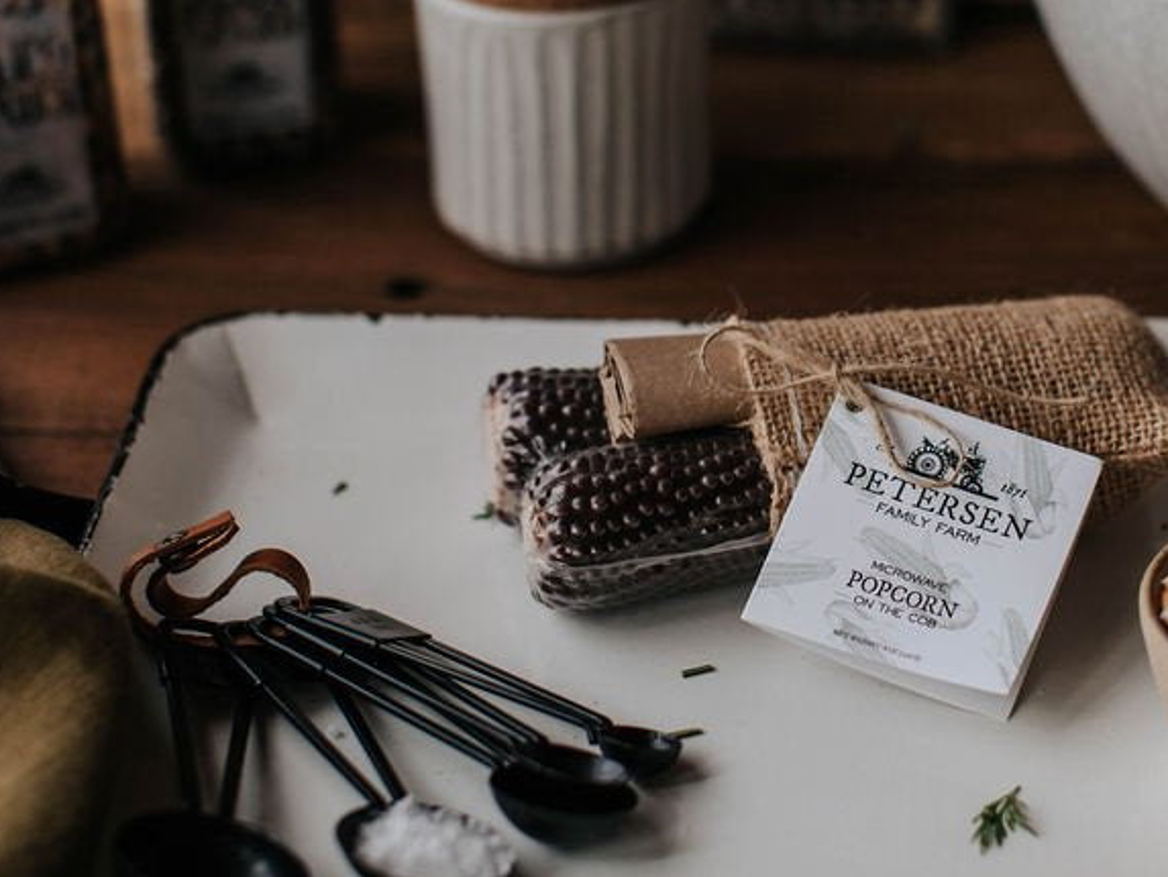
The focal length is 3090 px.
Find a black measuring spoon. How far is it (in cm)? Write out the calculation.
Position in the image: (486, 678)
Opposite edges: (280, 602), (677, 757)
Size in pixels = √((677 - 280)² + (757 - 602)²) = 426 px
Real size ≈ 10.9 cm
Distance from the camera = focal length × real size / size in pixels = 3090 × 10.9 / 426 = 79.1 cm
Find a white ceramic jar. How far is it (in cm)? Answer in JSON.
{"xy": [563, 56], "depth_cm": 91.4}
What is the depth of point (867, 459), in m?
0.812
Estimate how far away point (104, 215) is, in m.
0.962
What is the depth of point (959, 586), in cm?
79.3
